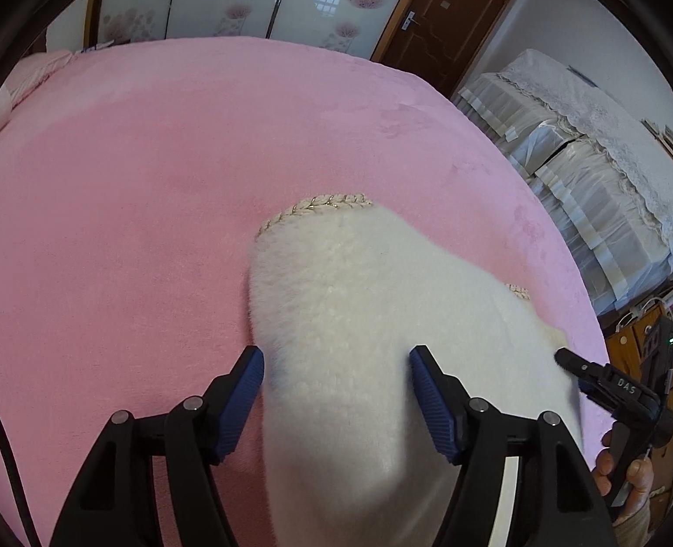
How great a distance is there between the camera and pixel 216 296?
165mm

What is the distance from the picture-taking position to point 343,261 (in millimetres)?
119

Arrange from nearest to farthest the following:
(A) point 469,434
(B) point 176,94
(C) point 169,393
(A) point 469,434, (C) point 169,393, (B) point 176,94

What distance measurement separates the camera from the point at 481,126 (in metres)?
1.225

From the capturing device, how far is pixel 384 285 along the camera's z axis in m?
0.122

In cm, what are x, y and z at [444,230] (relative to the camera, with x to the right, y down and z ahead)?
(12.6, -5.1, 29.5)

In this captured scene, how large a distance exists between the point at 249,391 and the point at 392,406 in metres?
0.052

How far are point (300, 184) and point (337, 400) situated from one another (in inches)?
8.85

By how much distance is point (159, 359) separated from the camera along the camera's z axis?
0.130 metres

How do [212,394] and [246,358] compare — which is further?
[246,358]

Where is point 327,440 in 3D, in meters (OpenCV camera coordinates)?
(-0.003, 0.056, 0.078)

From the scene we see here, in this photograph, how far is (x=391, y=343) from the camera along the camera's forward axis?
0.347 ft

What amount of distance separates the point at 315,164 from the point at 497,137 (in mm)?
1344

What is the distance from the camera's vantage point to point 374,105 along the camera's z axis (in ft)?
1.614

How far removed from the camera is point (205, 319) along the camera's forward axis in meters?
0.154

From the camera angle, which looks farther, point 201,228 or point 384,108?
point 384,108

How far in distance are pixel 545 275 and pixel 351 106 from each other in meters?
0.458

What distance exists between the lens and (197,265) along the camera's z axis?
0.570ft

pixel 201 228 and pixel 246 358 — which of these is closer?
pixel 246 358

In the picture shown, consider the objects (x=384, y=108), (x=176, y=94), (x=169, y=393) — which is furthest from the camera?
(x=384, y=108)

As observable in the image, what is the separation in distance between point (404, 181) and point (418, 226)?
0.273ft

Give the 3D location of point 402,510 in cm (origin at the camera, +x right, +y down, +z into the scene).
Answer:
(2.5, 8.7, 6.8)
